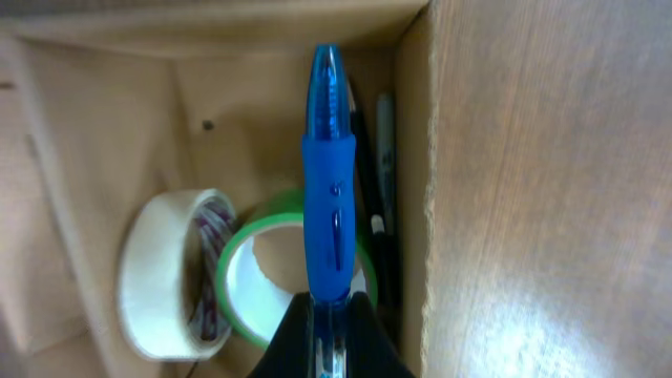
Is point (57, 128) in excess of 32 centimeters from the lens? Format: JSON
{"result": false}
what is distance of point (606, 107) to the camera
Measure in cm. No need to be exact. Format: JSON
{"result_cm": 20}
Straight-line distance, point (613, 268) to point (606, 107), in cm? No need to be exact. Format: JSON
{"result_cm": 11}
Compute the depth of point (233, 198) in camera coordinates. Measure in cm. No need to be exact. Format: JSON
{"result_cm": 23}
Please compute the straight-line distance between point (499, 127) and point (233, 198). Measure in cm. No need to be exact. Format: JSON
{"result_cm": 17}
What's the depth to point (380, 174), in cm? No need to be exact. Format: JSON
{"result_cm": 21}
please estimate depth for point (613, 268)
Measure in cm. No need to be exact. Format: JSON
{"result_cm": 23}
